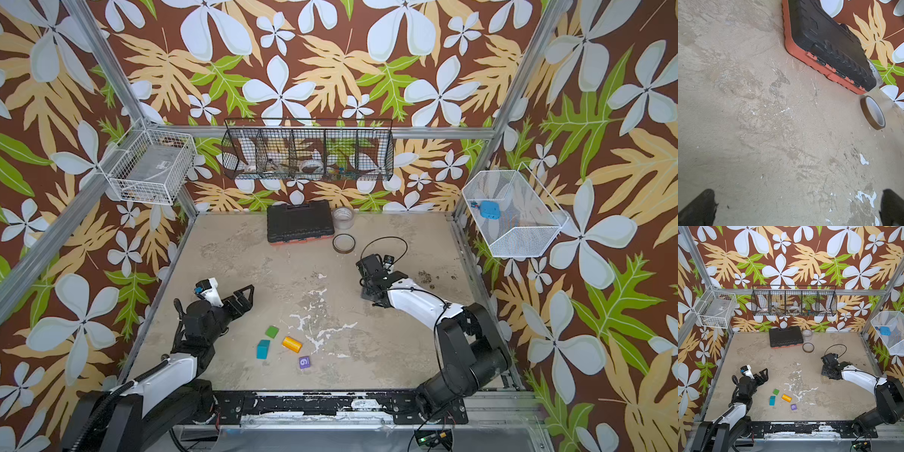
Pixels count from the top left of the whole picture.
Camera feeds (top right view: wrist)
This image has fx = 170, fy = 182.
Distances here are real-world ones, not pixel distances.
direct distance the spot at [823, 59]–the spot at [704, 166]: 270 millimetres.
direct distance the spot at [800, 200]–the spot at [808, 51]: 234 millimetres.
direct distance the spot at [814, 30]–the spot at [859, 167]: 258 millimetres.
